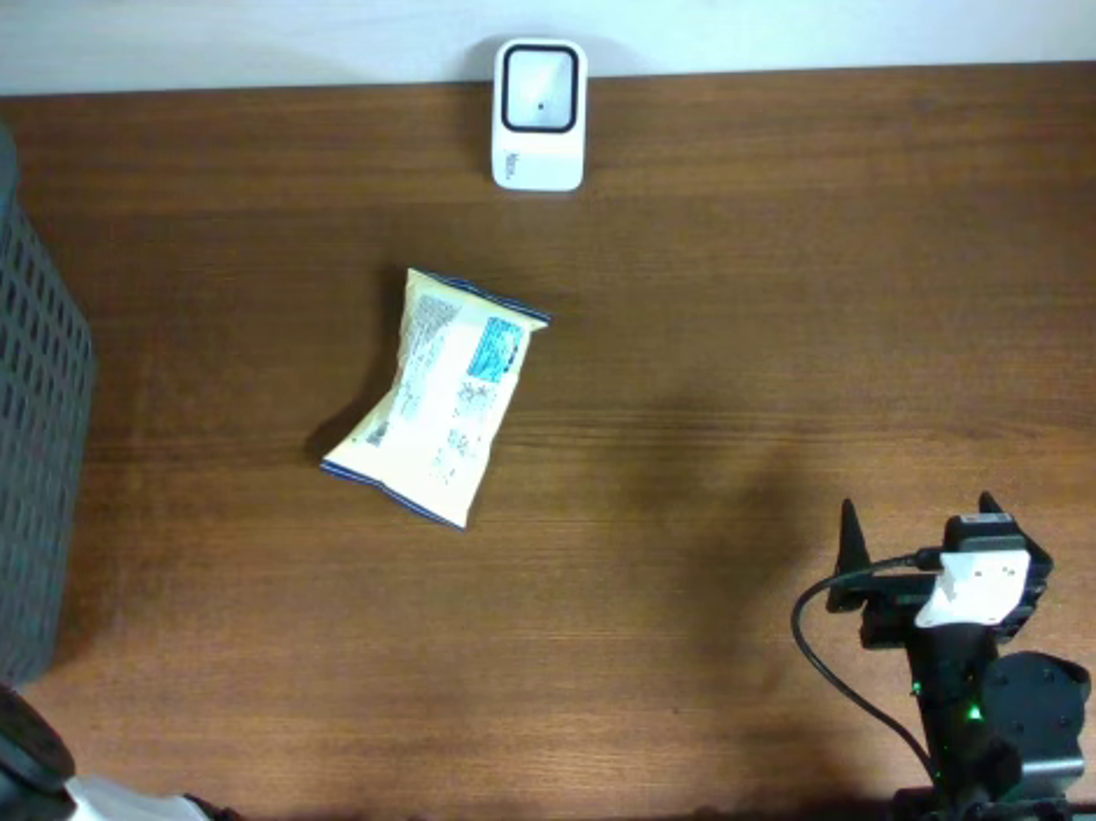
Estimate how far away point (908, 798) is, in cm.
71.0
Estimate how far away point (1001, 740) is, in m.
0.594
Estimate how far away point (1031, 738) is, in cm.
58.0
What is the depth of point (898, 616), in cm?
70.4
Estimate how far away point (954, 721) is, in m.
0.635
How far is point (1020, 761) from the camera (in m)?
0.577
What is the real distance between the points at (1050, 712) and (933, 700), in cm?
10.8
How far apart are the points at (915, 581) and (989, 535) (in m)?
0.098
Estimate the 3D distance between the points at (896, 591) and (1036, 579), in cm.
10.4
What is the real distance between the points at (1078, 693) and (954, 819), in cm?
11.5
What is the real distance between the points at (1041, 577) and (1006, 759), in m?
0.170
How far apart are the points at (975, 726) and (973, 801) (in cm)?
5.1
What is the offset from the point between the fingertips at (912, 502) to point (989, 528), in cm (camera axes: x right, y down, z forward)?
5.2, 1.7, -1.1
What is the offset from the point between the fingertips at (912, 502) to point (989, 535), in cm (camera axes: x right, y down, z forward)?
5.1, 2.2, -1.2
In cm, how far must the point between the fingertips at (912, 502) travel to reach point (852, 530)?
6.3
